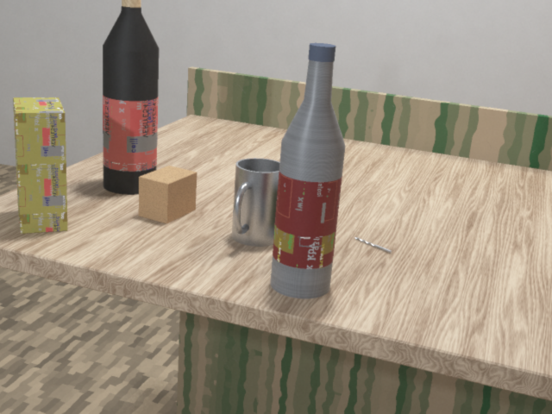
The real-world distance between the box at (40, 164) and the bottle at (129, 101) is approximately 20.9 cm.
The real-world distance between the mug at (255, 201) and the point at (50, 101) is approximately 32.3 cm.
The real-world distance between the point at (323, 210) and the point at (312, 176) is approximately 4.5 cm.
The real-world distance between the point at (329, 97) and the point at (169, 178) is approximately 34.6 cm.
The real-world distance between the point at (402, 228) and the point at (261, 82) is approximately 66.4 cm.
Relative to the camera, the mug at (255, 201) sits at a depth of 102.7 cm.
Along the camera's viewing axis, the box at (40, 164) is 100.6 cm out.
